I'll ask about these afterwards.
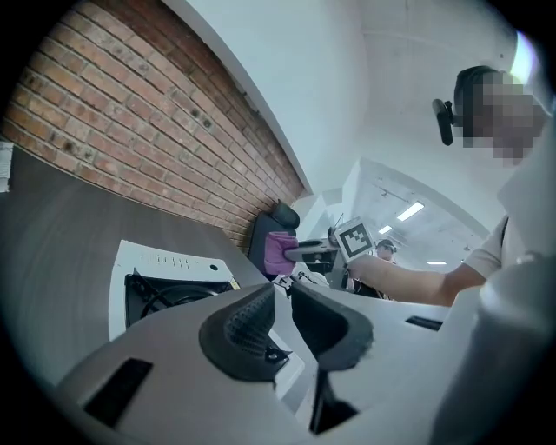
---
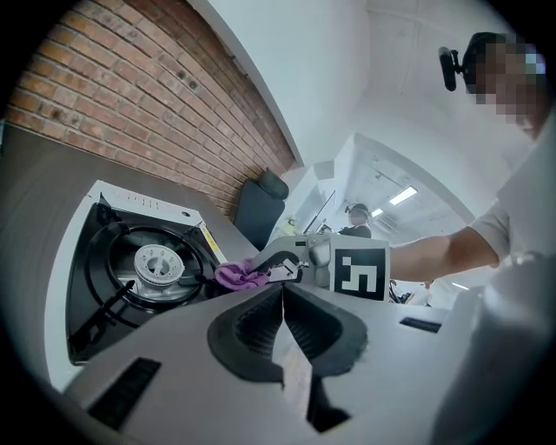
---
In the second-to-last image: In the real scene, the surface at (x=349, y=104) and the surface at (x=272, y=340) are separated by 67.5 inches, point to point.
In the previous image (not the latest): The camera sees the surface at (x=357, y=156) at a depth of 50.1 inches.
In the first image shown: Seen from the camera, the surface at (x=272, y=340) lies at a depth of 7.1 inches.
